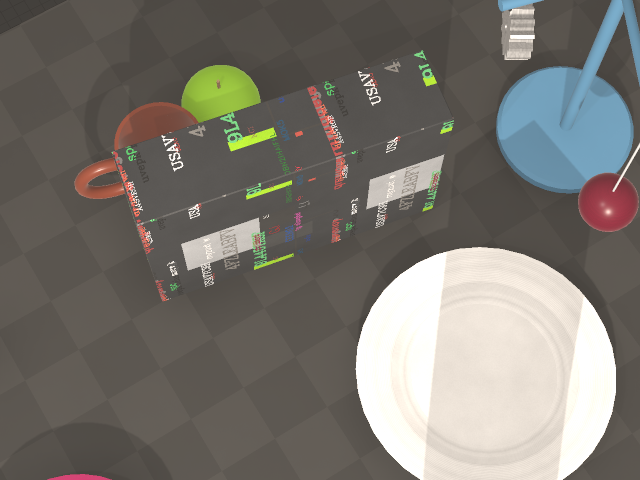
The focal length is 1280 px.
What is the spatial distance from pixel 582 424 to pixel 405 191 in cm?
21.5

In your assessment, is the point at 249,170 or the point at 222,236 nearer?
the point at 249,170

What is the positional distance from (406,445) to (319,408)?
0.234 feet

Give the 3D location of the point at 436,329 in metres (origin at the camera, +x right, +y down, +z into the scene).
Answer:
(0.088, 0.068, 0.972)

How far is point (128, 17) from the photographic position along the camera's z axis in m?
1.070

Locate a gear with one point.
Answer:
[518,33]

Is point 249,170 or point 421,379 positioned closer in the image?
point 249,170

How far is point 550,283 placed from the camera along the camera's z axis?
97.5 cm

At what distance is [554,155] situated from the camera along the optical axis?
1.014m

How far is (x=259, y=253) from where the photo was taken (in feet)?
3.158

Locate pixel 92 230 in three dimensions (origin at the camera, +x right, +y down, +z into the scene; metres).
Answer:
(-0.178, -0.007, 1.002)

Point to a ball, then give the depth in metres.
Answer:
(608, 202), 0.871 metres

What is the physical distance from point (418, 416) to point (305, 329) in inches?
4.26

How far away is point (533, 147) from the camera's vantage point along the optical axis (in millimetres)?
1017

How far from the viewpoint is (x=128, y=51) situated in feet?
3.474

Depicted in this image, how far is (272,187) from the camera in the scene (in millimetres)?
857

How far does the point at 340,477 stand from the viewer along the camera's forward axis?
0.936 meters

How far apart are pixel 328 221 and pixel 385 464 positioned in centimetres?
18.4
